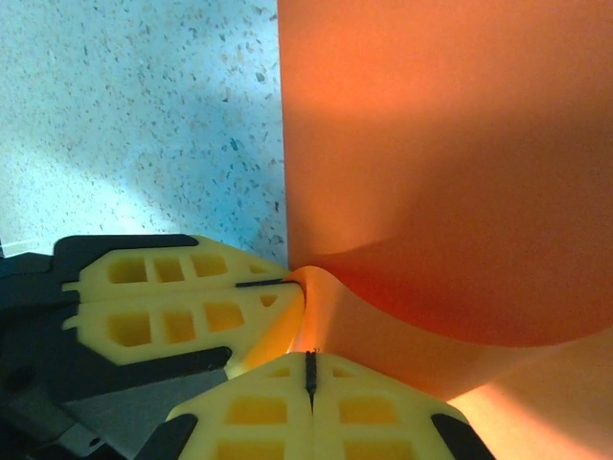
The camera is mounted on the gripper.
The spot at 577,74 is how far from the camera? I need it in centimeters.
=> 6.8 centimeters
The curled paper seen at 441,144 is how far from the camera? I need it in centimeters.
=> 8.6 centimeters
The spot at 19,316 is how far from the camera? I need it in centimeters.
=> 8.9 centimeters
The spot at 531,116 is how far from the camera? I need it in centimeters.
=> 7.4 centimeters
The spot at 172,148 is how far from the camera? I need it in centimeters.
=> 16.6 centimeters
The spot at 194,382 is how far from the camera? I need it in centimeters.
=> 8.7 centimeters
In this picture, how far from the camera is the spot at 208,164? I need it in centimeters.
=> 15.0 centimeters
